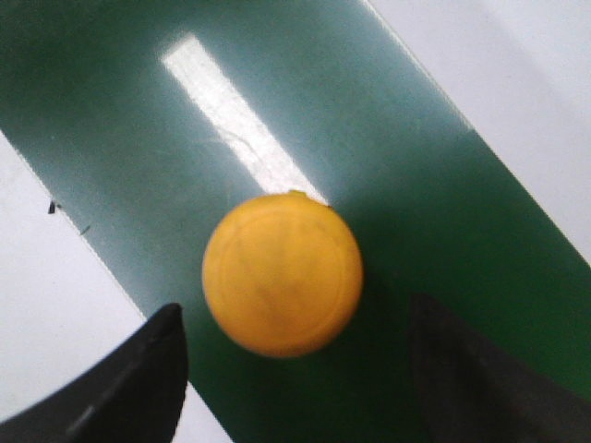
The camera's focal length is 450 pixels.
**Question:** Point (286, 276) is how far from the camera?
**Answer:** 0.128 m.

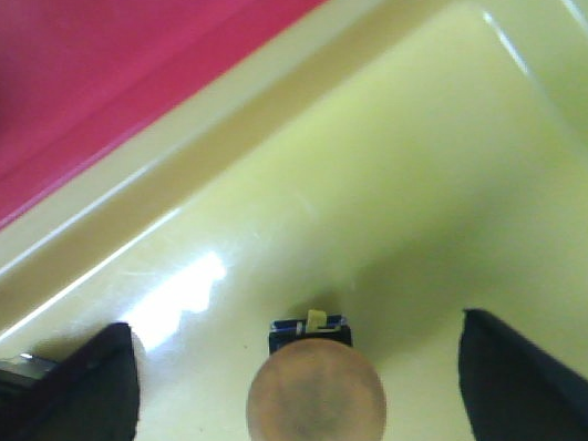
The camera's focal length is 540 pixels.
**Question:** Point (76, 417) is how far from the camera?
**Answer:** 0.087 m.

